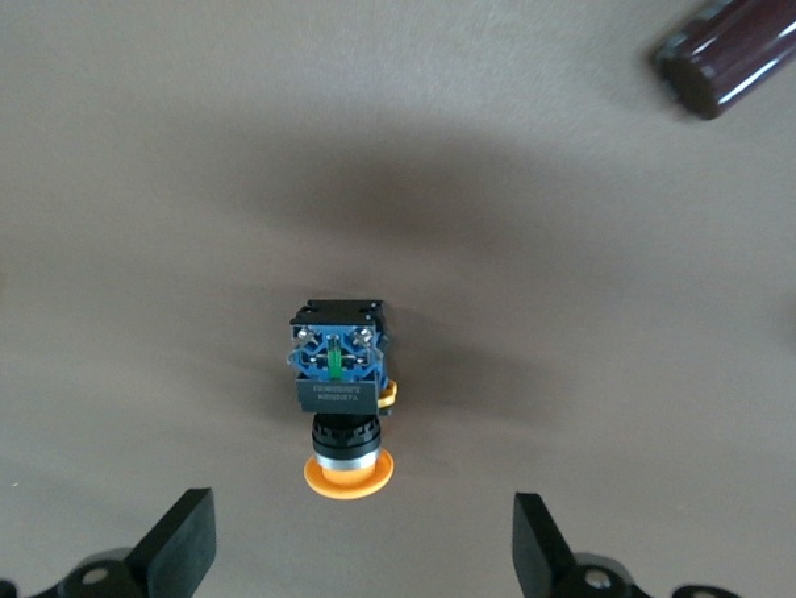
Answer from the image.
<question>Could you tell me the side and height adjustment to line the gripper up with the yellow button at (340, 399)?</question>
<answer>Adjust 1.3 cm left and 2.3 cm up.</answer>
<question>Does the dark maroon component at (747, 54) lie on the left-hand or right-hand side of the gripper?</question>
<answer>From what I can see, right.</answer>
<question>how much further forward from the fingertips to the yellow button at (340, 399)</question>
<answer>It's 4.1 cm.</answer>
<question>In the wrist camera, up or down from the end effector centerline, how far is the dark maroon component at (747, 54)?</question>
<answer>A correction of 13.8 cm up.</answer>
<question>I'd like the distance from the camera to the dark maroon component at (747, 54).</question>
<answer>About 14.9 cm.</answer>
